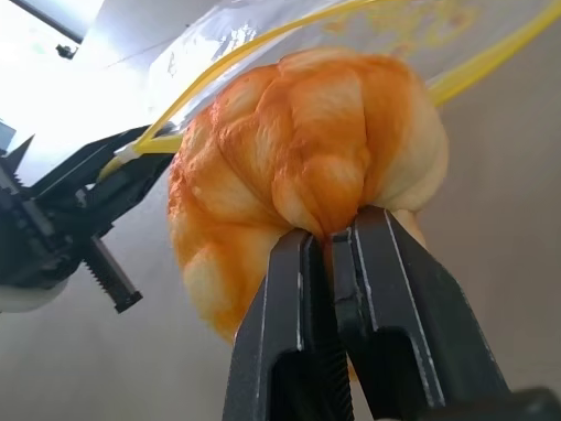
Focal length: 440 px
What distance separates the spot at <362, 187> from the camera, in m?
0.088 meters
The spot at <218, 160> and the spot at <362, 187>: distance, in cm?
3.6 centimeters
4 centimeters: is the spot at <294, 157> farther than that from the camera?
Yes
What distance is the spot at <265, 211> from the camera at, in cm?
9.9 centimeters
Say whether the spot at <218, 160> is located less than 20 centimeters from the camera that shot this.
Yes
